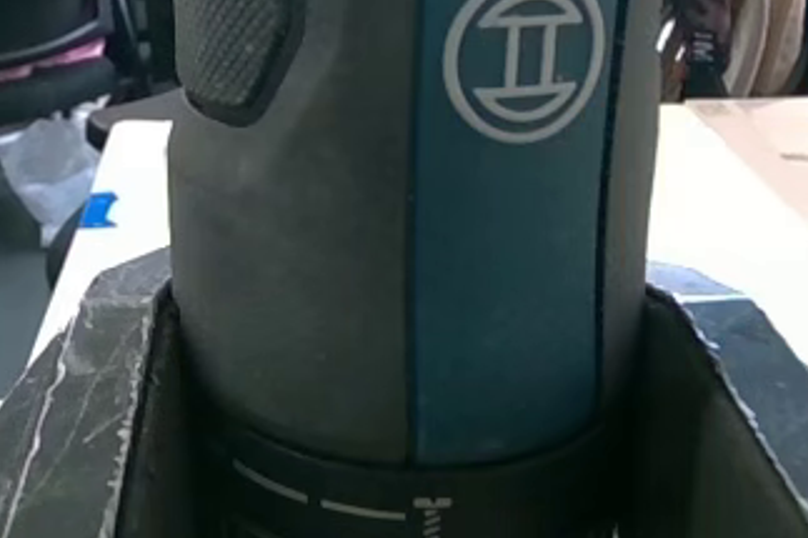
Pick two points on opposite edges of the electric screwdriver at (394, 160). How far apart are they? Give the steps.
True size ≈ 3.5 cm
Edge pixels: (171, 160), (651, 160)
Apparent size = 651 − 171 = 480 px
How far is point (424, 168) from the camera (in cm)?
6.3
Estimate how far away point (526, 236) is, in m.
0.066
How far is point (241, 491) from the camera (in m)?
0.077
